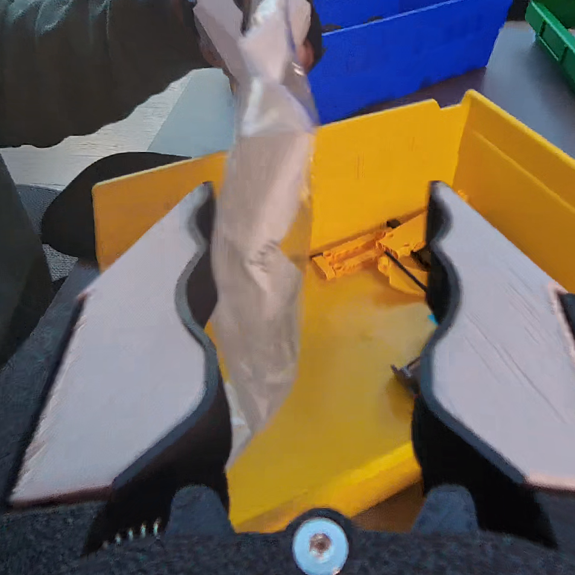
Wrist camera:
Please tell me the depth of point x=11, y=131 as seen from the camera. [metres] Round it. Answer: I'd estimate 0.44 metres.
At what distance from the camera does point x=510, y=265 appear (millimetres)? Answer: Close to 97 millimetres.
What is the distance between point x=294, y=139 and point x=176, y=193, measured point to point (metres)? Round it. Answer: Around 0.21 metres, point to point.
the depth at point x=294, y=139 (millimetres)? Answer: I'd estimate 121 millimetres.
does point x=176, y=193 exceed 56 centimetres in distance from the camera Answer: nope
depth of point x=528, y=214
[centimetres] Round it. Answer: The camera is 33 centimetres from point x=528, y=214.
